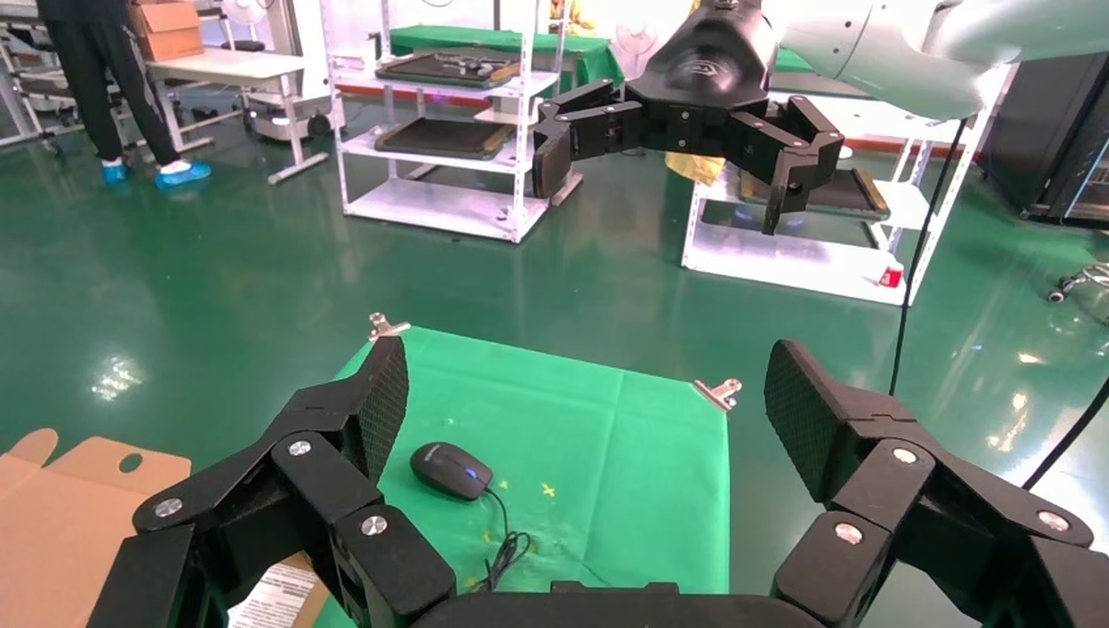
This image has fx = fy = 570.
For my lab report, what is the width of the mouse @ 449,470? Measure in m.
0.05 m
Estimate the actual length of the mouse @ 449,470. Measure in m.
0.09 m
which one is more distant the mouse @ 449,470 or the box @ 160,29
The box
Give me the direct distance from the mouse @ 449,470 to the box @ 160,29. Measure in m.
3.04 m
